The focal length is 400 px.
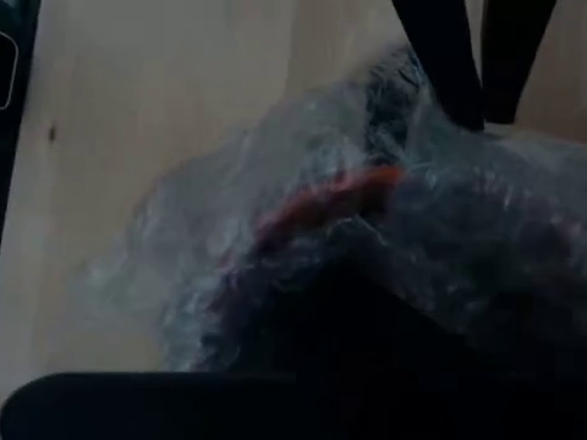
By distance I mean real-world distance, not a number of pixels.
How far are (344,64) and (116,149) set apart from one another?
11.0 centimetres

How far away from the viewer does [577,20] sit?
0.489 ft

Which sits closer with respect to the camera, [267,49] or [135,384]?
[135,384]

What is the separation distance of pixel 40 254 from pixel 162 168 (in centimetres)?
7.3

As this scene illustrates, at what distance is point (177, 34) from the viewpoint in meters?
0.183

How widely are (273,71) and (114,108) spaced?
0.254ft

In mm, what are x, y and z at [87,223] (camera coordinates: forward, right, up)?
(184, -95, -1)

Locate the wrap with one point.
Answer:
(313, 263)

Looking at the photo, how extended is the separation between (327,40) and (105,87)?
0.106m

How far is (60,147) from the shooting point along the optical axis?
191 millimetres

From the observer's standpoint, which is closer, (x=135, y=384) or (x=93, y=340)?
(x=135, y=384)

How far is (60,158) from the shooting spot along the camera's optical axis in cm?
19.1

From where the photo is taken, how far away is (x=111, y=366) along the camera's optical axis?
17.4cm

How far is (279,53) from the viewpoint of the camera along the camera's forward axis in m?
0.172

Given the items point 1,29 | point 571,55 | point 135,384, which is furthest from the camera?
point 1,29

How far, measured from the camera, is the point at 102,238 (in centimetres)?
18.1

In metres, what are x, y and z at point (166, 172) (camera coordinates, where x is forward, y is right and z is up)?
(0.177, -0.056, 0.021)

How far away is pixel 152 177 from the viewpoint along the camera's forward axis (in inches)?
7.03
